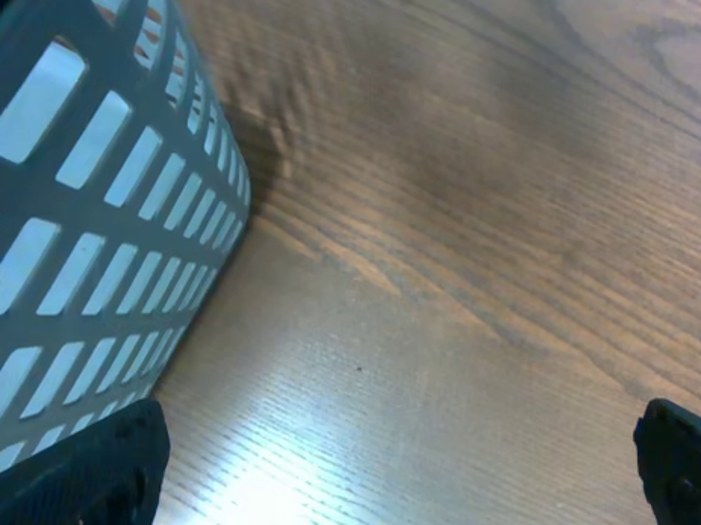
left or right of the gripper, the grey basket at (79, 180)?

left

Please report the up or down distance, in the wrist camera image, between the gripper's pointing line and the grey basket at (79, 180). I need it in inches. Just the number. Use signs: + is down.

-1.4

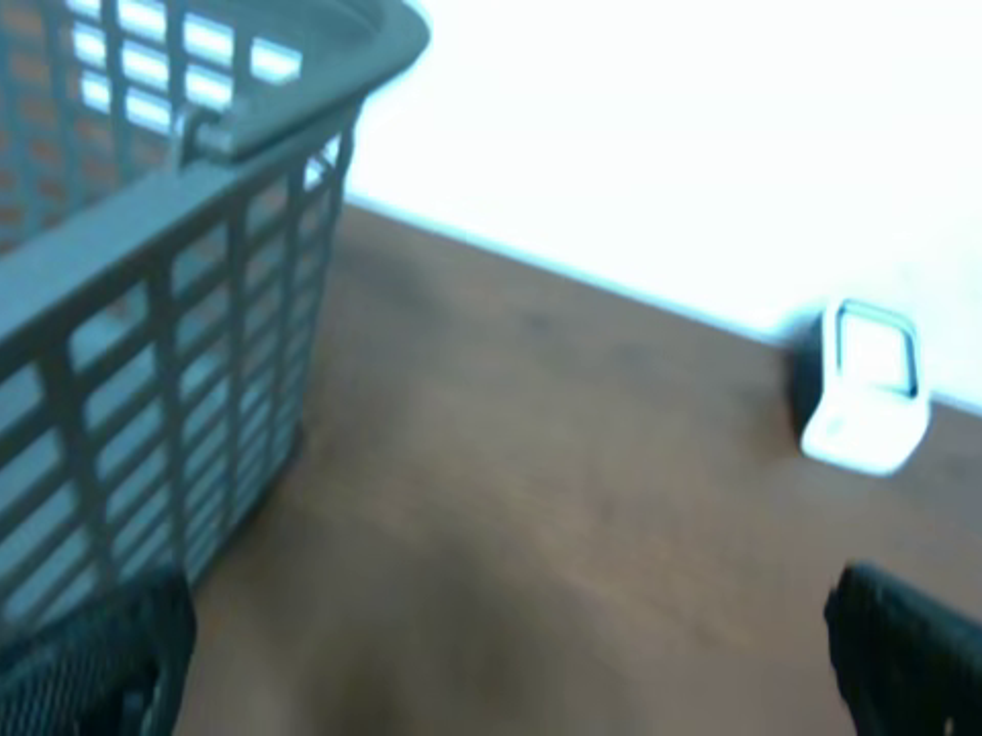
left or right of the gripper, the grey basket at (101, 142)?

left

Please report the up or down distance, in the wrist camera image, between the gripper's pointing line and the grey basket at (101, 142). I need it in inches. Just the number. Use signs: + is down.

-1.1

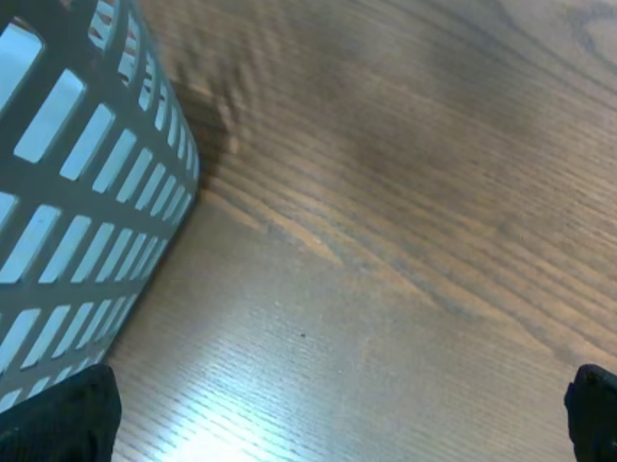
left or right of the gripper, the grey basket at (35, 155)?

left

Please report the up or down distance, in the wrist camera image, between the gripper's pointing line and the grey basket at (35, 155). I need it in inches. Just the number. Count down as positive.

-1.4

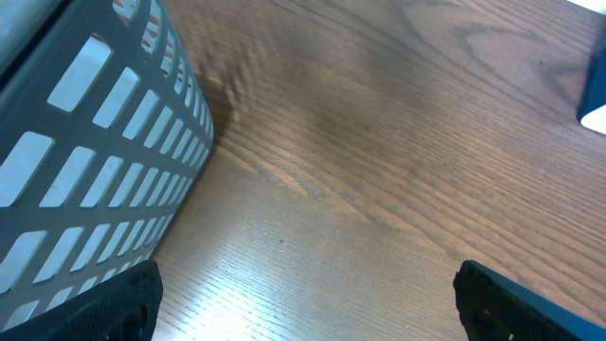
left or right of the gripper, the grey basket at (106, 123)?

left

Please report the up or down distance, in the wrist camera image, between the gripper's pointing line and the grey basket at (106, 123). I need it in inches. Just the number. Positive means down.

-1.4

